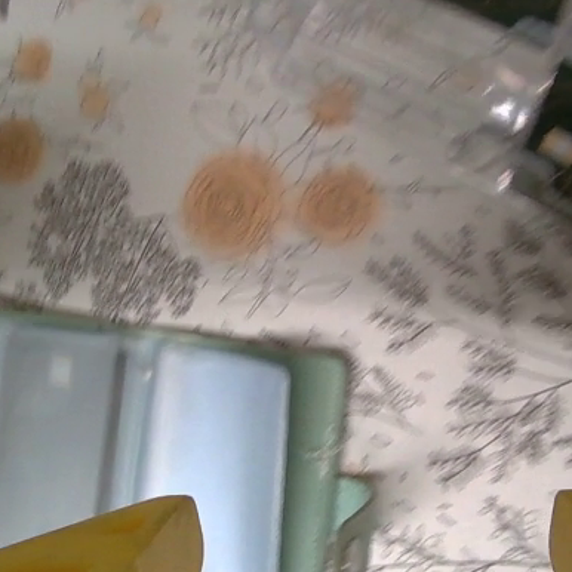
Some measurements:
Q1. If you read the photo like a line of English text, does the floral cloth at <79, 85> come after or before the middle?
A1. before

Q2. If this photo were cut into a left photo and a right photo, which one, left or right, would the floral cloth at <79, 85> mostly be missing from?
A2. right

